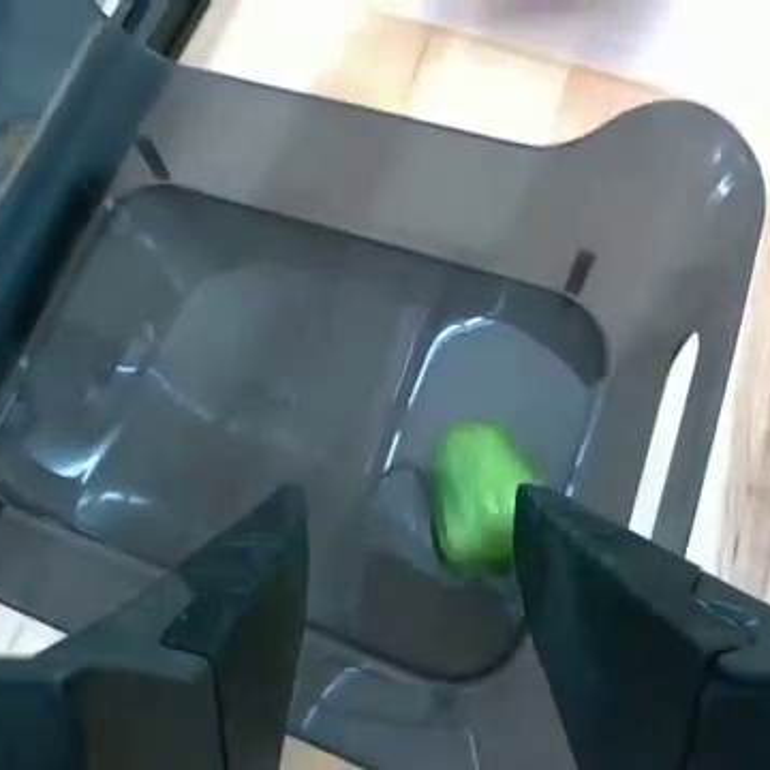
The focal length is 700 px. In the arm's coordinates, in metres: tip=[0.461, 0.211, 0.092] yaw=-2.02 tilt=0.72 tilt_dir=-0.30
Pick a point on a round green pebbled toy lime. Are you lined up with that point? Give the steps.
Round green pebbled toy lime: at (480, 469)
Going straight down, the gripper lands at: (430, 574)
Offset right in the image ~ 0.014 m
Offset up in the image ~ 0.022 m
Image right, in the arm's axes = (cos(yaw), sin(yaw)) = (cos(-2.02), sin(-2.02)) = (-0.434, -0.901)
Image up, in the arm's axes = (-sin(yaw), cos(yaw)) = (0.901, -0.434)
Move = offset right * image right + offset up * image up = 0.014 * (-0.434, -0.901) + 0.022 * (0.901, -0.434) = (0.014, -0.022) m
Goal = tip + move = (0.461, 0.211) + (0.014, -0.022) = (0.475, 0.189) m
Distance to move = sqrt(0.014**2 + (-0.022)**2) = 0.026 m
Lined up (within 0.02 m)? 0.026 >= 0.02, so no
